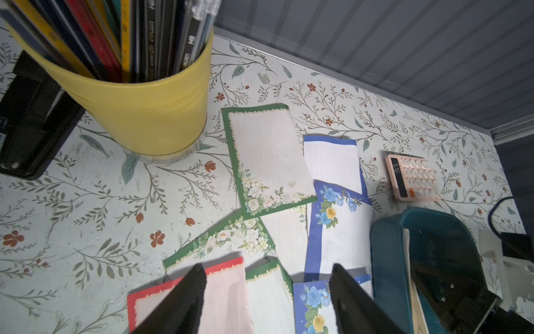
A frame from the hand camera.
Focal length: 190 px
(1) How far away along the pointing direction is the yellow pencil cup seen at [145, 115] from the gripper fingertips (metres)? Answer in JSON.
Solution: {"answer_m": 0.075}
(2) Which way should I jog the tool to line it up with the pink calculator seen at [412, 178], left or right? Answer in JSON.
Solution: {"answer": "right"}
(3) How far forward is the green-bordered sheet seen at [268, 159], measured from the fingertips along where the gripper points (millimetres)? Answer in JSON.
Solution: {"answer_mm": 210}
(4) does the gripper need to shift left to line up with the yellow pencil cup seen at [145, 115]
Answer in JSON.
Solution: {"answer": true}
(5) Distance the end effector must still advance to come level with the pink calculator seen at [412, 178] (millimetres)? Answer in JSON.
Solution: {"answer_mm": 259}
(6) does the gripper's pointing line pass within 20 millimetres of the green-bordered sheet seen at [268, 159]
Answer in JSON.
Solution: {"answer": false}
